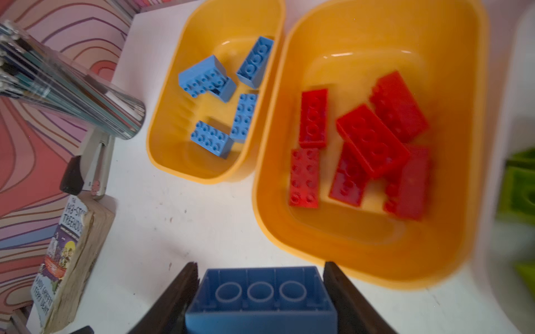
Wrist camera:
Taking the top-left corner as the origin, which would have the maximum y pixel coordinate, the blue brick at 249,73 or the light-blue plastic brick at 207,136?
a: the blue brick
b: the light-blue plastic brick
b: the light-blue plastic brick
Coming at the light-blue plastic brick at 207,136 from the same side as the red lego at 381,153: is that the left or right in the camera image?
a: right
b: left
a: right
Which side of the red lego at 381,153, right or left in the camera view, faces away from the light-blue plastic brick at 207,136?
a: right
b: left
a: right
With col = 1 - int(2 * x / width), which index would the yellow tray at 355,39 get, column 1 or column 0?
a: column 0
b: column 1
a: column 0
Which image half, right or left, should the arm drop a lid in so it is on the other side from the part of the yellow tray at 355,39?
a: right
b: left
b: left
